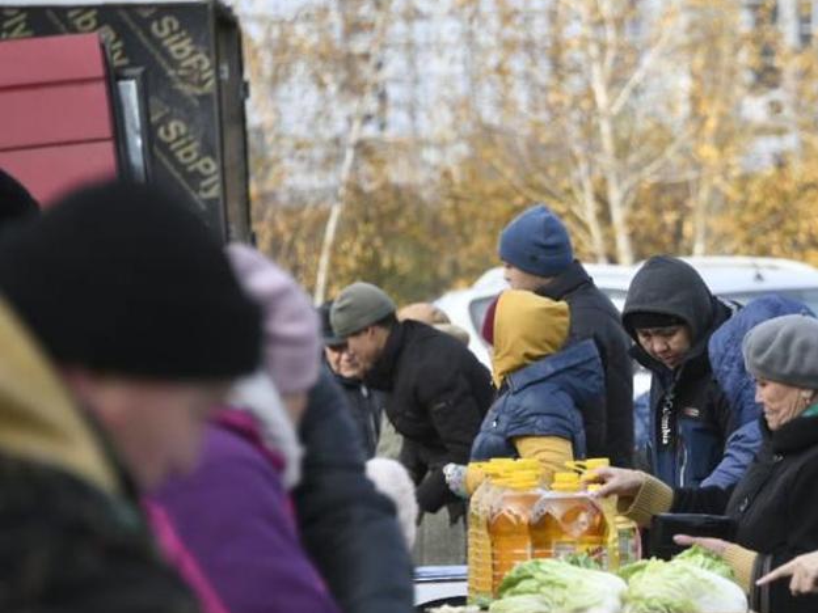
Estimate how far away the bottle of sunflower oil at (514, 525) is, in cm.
1347.9
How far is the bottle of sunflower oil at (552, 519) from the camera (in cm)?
1369.7
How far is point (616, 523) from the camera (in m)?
14.154
